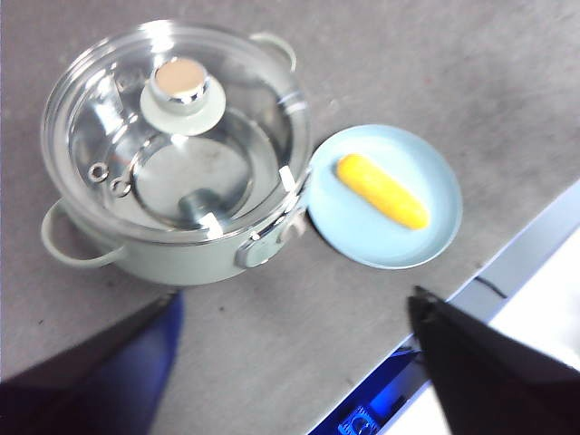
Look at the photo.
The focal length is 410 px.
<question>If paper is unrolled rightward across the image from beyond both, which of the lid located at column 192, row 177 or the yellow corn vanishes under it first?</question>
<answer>the lid</answer>
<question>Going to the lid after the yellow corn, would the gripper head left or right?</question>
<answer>left</answer>
